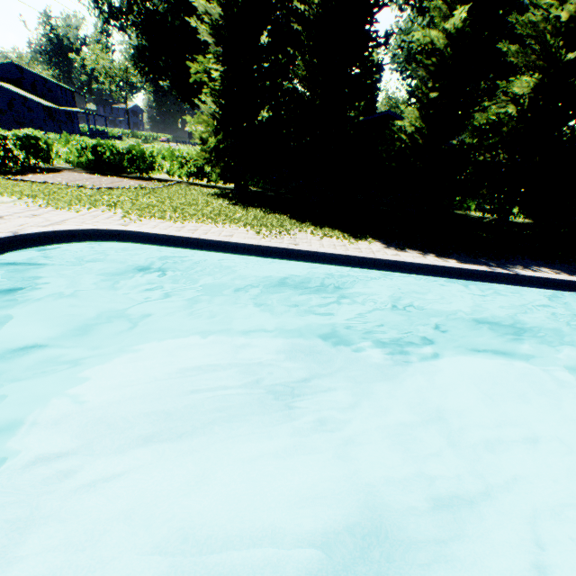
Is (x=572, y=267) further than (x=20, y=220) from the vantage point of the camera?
Yes

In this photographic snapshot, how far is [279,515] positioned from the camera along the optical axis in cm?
451

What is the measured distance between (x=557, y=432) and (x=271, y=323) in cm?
727

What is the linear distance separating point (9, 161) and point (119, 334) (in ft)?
42.4

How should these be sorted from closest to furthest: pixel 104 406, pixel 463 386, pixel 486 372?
pixel 104 406 < pixel 463 386 < pixel 486 372

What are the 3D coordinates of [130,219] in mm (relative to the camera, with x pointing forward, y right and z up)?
(8836, -4846, 2112)

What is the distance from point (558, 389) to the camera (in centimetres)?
739

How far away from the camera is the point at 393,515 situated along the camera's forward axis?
4.60 m

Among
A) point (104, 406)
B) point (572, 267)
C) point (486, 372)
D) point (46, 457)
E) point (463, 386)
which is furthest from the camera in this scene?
point (572, 267)

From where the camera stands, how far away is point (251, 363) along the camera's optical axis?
7.67 m

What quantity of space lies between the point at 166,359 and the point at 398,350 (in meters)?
6.54

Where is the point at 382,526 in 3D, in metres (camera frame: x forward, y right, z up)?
(4.45, 1.45, -3.69)

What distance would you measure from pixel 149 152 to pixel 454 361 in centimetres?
1926

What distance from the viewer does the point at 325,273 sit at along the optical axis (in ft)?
27.5

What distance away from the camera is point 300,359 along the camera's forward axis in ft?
25.9

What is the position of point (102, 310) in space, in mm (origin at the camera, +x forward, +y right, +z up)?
(8758, -5652, -698)

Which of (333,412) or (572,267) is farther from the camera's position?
(572,267)

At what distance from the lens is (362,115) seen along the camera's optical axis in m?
54.7

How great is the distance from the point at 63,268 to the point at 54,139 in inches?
558

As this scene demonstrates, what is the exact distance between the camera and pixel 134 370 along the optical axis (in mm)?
7195

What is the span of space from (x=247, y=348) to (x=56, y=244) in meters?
5.66

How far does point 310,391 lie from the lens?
22.5 ft

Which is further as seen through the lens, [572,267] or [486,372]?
[572,267]
